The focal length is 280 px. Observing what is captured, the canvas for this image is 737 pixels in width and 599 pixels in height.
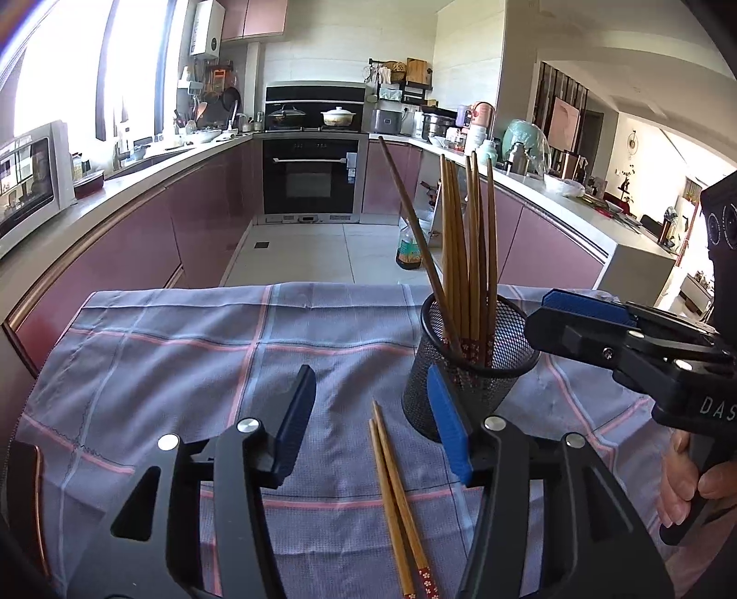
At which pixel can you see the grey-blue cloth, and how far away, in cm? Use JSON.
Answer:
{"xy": [184, 369], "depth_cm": 21.9}

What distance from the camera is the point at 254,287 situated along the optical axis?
327mm

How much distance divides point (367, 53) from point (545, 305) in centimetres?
284.1

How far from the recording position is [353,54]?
187.4cm

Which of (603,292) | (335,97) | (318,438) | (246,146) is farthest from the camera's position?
(335,97)

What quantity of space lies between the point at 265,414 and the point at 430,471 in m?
0.156

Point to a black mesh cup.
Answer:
(475, 369)

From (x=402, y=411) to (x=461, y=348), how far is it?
76 mm

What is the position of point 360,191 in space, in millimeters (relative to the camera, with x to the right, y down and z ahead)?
(-81, -865, 2202)

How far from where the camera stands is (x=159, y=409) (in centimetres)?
17.9

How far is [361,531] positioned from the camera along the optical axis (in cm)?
14.0

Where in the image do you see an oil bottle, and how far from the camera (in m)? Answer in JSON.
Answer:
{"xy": [409, 249], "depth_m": 1.759}

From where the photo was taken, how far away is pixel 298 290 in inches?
12.94

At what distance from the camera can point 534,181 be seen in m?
1.011

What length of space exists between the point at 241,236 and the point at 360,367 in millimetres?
1878

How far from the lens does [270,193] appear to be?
208.9 centimetres

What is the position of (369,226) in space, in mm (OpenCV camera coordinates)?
(-10, -604, 2362)

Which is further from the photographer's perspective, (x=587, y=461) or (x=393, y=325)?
(x=393, y=325)

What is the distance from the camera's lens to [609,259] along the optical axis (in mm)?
526

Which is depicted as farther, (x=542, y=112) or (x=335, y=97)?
(x=542, y=112)
